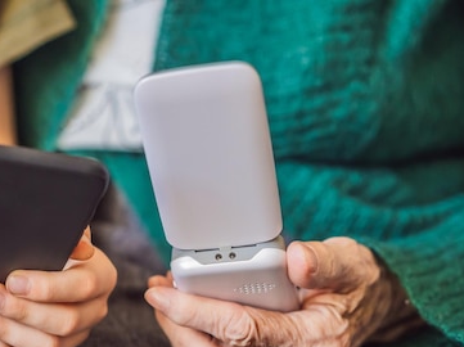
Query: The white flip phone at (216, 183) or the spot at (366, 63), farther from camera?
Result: The spot at (366, 63)
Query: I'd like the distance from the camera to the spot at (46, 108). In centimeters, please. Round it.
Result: 81cm
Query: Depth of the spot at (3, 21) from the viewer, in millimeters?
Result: 767mm
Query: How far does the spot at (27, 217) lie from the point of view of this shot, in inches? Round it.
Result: 23in
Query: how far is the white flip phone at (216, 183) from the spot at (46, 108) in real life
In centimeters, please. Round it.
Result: 23cm
